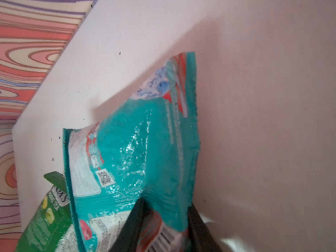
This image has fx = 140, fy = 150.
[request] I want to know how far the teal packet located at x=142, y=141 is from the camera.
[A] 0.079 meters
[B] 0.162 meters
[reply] A
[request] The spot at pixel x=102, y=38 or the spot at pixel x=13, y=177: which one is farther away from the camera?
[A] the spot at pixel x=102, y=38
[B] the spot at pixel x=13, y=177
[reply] B
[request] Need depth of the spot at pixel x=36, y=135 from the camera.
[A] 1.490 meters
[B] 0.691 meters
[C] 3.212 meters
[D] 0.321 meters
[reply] D
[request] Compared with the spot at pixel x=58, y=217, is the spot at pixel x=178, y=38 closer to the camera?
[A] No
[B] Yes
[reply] B
